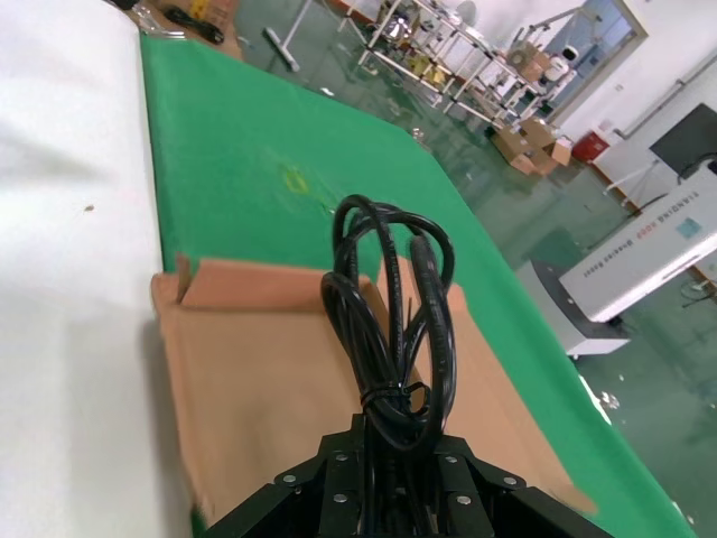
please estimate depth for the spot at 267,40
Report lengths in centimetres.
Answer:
325 centimetres
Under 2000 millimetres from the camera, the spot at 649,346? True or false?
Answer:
false
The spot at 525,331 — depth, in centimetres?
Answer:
67 centimetres
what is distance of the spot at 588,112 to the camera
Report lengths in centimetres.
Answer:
586 centimetres
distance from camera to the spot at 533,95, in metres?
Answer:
5.03 metres
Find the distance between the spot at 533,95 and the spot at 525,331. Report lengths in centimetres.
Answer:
515 centimetres
